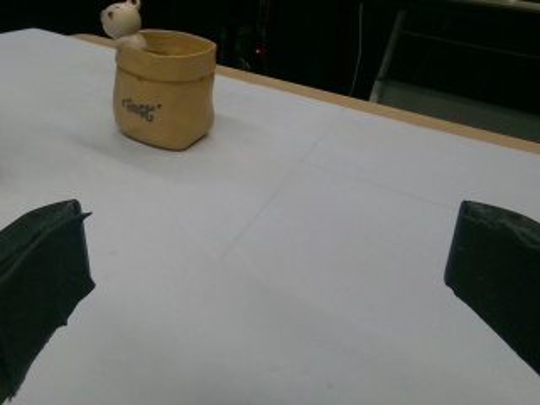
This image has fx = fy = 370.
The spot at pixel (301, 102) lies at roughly 424 mm from the camera.
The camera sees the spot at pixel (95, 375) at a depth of 143 mm.
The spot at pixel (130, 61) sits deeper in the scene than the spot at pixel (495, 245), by 176 mm.
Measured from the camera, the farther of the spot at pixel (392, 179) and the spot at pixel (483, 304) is the spot at pixel (392, 179).
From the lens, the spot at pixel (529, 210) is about 290 mm away.
